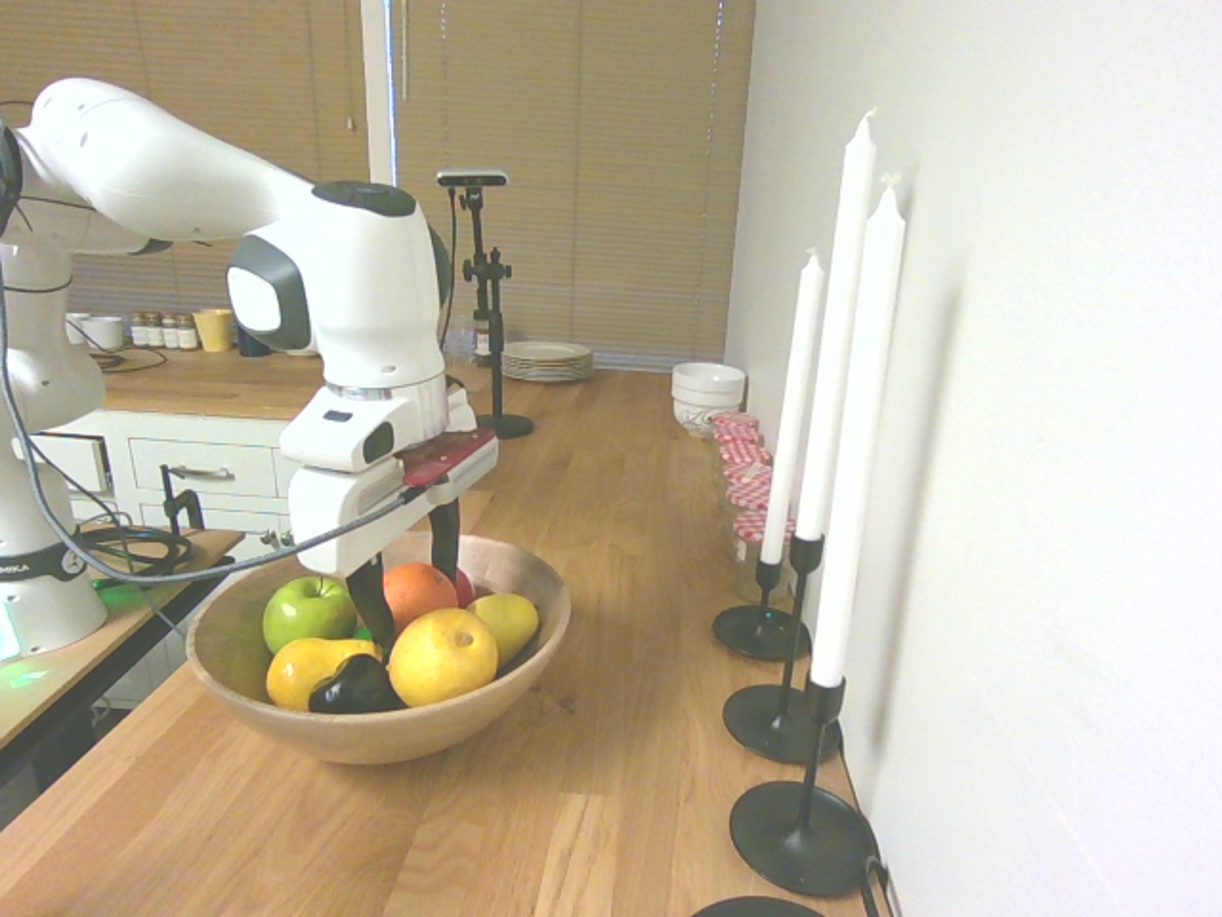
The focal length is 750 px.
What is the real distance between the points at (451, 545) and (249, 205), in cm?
35.7
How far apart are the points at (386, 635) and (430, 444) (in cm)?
15.8
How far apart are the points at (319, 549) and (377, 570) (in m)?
0.067
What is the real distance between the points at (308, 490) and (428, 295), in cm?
15.6
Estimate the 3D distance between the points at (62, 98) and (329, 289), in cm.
37.2
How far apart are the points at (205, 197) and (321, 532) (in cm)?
35.3
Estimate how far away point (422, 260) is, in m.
0.510
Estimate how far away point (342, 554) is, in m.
0.518
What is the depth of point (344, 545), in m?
0.519
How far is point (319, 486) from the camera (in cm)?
50.1
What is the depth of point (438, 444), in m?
0.610
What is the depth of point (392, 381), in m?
0.519
